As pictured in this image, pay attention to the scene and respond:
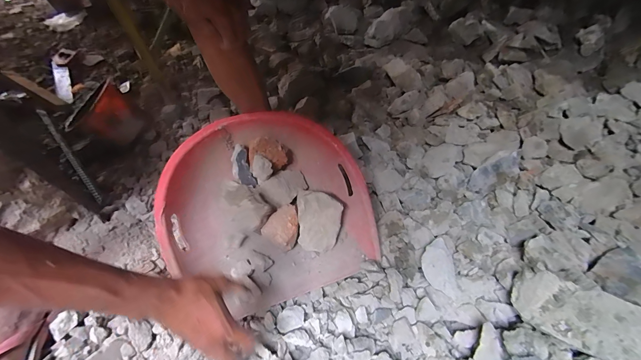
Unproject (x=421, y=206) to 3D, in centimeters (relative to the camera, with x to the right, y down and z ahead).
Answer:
(25.6, 6.8, 73.2)

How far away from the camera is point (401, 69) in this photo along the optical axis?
1069 mm

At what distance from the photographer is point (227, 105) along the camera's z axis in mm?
1137

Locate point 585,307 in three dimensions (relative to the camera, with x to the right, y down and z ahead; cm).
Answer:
(43.3, 21.0, 47.1)

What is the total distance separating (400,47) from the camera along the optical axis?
49.83 inches

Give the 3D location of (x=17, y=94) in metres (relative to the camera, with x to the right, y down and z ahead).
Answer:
(-1.354, -0.384, 1.284)

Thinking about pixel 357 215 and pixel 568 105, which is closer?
pixel 357 215

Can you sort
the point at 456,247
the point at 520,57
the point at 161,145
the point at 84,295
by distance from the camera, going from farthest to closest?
the point at 520,57, the point at 161,145, the point at 456,247, the point at 84,295

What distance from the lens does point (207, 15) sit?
0.46 m

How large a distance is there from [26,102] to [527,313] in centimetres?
185.4

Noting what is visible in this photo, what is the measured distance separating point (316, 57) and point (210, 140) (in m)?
0.82

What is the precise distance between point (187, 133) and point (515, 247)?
1.10 meters

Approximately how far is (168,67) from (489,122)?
1.40 meters

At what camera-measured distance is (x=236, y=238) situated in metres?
0.63

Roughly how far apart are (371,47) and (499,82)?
530 mm

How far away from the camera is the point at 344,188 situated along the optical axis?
2.296ft

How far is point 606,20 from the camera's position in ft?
4.29

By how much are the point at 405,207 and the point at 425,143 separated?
284mm

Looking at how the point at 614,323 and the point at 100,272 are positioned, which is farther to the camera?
the point at 614,323

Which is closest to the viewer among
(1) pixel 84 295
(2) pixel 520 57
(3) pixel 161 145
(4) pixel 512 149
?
(1) pixel 84 295

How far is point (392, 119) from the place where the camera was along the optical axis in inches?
40.46

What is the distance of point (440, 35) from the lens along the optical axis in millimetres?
1327

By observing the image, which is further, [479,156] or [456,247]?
[479,156]
